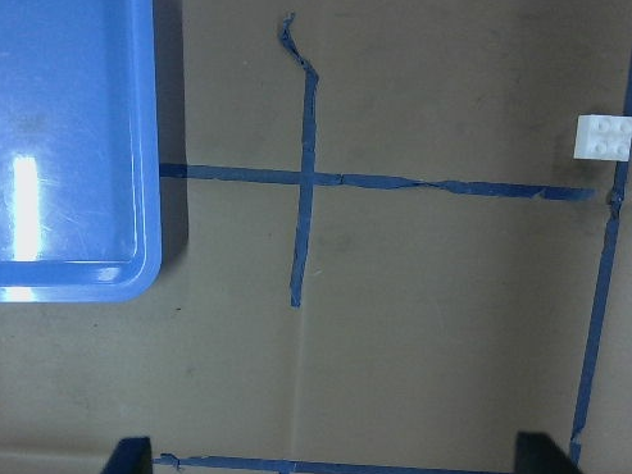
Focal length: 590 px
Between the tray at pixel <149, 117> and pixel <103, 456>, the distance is 28 centimetres.
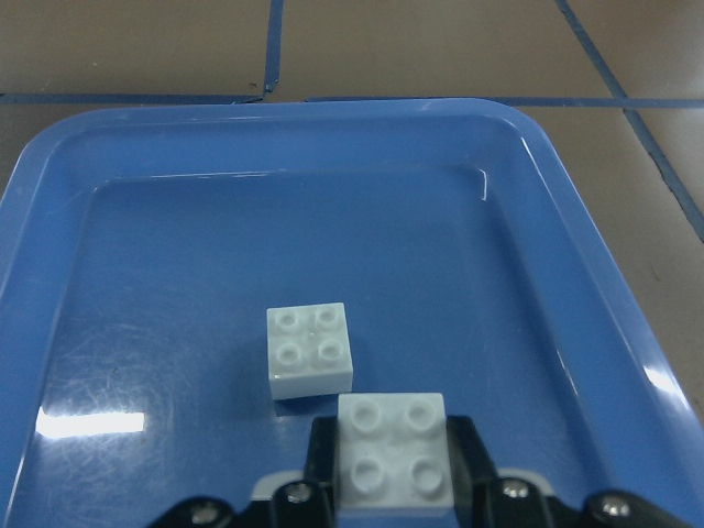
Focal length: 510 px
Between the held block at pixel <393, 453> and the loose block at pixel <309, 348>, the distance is 6 centimetres.
